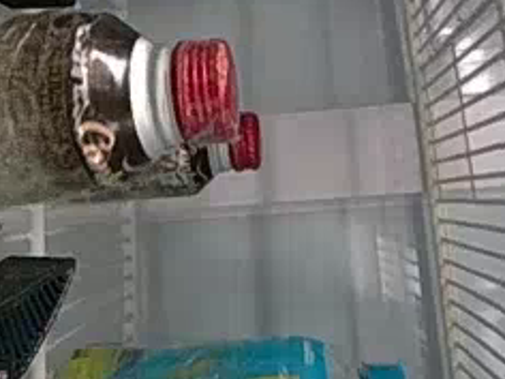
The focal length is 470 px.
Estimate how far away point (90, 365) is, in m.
0.273
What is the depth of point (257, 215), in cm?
44.0
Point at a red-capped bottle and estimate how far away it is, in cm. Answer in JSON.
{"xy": [16, 112], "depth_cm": 14.1}
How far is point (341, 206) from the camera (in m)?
0.433
